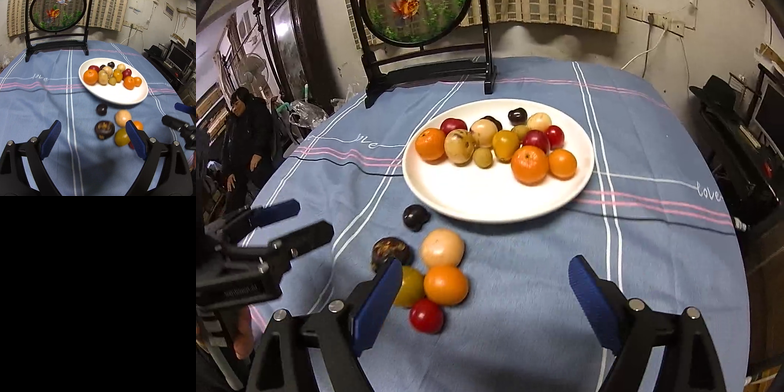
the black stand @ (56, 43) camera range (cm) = 42.5
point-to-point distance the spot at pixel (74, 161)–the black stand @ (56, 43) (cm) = 54.8
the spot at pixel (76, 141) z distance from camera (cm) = 18.0
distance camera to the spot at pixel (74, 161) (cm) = 15.2
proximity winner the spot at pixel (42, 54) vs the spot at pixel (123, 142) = spot at pixel (123, 142)
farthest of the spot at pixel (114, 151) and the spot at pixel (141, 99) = spot at pixel (141, 99)
